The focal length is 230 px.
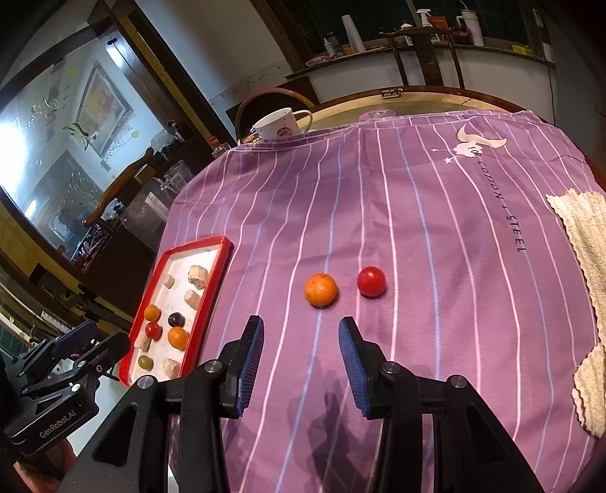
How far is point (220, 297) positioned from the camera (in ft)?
1.109

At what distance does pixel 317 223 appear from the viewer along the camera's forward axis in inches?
13.16

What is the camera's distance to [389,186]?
1.031 feet

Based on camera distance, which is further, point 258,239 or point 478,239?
point 258,239

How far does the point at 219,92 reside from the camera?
1493mm

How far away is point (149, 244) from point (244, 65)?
4.898 ft

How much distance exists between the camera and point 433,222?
0.253m

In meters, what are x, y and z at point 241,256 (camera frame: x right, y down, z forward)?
(-0.094, -0.007, 0.372)

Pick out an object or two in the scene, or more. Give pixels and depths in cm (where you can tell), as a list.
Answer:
- green fruit [145, 362]: 30.4 cm
- purple striped cloth [416, 212]: 27.2 cm
- orange fruit [320, 289]: 24.2 cm
- red tomato [371, 281]: 22.2 cm
- beige knitted cloth [583, 235]

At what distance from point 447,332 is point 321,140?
47.8 cm

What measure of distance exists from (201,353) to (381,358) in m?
0.283

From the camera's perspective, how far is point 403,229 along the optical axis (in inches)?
10.54

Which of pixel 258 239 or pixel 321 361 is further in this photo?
pixel 258 239

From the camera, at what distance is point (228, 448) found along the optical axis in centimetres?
19.3

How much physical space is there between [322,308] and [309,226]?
0.426ft

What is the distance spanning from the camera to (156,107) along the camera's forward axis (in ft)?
3.898

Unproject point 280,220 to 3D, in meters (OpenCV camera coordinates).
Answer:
(-0.032, -0.067, 0.382)

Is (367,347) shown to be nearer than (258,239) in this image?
Yes
